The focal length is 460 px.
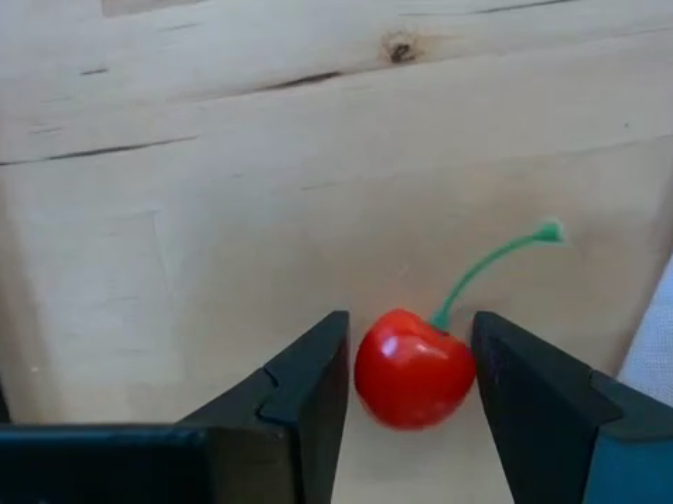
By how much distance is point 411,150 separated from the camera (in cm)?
10.4

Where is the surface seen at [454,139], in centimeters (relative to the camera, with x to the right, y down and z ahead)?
(2.7, -2.6, 10.2)

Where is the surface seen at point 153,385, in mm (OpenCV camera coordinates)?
(-47, 35, 123)

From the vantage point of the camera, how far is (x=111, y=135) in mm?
112

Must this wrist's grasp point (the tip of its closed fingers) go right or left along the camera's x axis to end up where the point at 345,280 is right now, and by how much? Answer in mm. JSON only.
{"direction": "left", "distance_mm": 18}

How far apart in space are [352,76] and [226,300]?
62mm

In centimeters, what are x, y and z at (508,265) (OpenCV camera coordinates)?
(4.1, 0.3, 10.5)

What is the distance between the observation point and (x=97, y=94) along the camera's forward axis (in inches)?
4.37

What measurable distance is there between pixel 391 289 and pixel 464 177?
0.104 feet

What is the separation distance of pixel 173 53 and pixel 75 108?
2.7cm

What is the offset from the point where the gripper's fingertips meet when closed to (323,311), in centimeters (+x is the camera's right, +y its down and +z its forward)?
(-2.4, -0.6, 0.6)

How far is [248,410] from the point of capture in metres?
0.061

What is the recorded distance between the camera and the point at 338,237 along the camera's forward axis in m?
0.110

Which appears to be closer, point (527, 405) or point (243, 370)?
point (527, 405)

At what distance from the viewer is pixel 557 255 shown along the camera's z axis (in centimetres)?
10.4

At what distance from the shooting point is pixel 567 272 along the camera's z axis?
10.4cm

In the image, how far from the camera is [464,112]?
101mm

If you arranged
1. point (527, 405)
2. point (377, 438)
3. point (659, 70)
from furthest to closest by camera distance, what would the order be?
point (377, 438), point (659, 70), point (527, 405)

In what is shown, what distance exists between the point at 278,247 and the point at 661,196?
0.298 ft

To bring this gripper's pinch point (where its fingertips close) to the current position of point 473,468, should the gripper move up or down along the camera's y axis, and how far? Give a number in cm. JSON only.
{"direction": "down", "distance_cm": 3.7}

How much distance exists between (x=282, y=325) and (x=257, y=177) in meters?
0.037

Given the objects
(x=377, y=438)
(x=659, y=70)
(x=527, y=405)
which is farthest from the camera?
(x=377, y=438)

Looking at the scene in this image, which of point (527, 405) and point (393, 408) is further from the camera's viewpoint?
point (393, 408)

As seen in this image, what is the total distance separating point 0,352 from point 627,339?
160mm

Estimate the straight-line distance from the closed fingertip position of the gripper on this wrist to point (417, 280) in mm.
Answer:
14

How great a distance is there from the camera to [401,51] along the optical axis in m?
0.101

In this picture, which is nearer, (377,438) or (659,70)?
(659,70)
